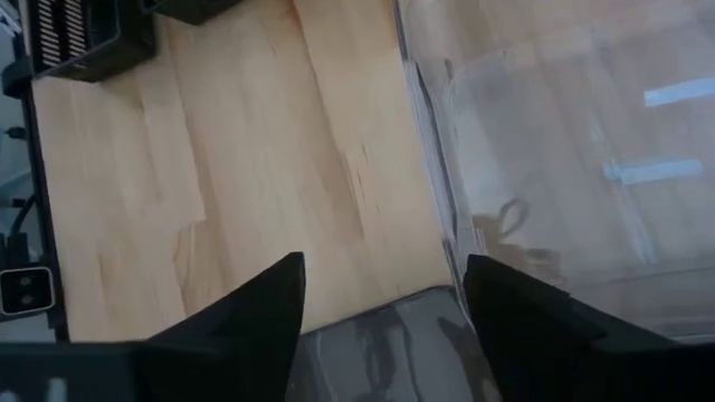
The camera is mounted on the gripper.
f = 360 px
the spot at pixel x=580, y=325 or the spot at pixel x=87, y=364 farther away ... spot at pixel x=580, y=325
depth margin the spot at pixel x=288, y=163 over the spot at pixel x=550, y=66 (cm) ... 5.5
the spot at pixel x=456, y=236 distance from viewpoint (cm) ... 26.5
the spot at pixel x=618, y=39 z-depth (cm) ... 24.4
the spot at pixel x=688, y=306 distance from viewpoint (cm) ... 21.5
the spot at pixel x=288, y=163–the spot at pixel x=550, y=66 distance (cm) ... 21.4
